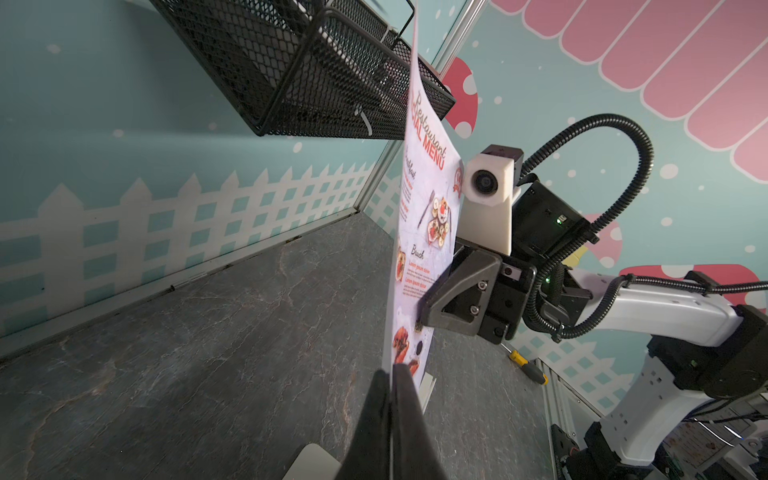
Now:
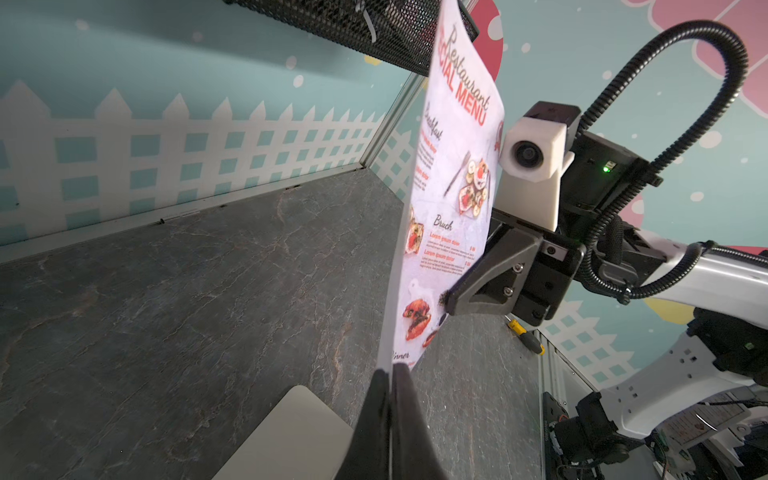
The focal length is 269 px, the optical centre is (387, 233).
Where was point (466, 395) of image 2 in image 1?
[475, 436]
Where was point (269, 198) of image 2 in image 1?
[271, 253]
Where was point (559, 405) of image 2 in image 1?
[569, 437]
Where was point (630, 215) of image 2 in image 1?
[607, 242]
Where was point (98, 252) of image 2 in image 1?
[114, 326]
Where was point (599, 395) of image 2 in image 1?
[599, 425]
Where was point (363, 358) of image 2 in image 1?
hidden
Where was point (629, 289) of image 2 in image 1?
moved
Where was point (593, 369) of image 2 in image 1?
[598, 394]
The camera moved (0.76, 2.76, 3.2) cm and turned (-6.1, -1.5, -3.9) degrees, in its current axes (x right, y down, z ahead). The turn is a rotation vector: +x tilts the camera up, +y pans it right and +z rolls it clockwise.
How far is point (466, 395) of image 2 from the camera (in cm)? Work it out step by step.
Same point in image 1: (475, 436)
Lens distortion: small, but non-square pixels can throw off triangulation
Depth by eye: about 50.2 cm
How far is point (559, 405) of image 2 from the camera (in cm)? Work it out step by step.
Same point in image 1: (569, 437)
Lens distortion: small, but non-square pixels can throw off triangulation
Depth by eye: about 62.4 cm
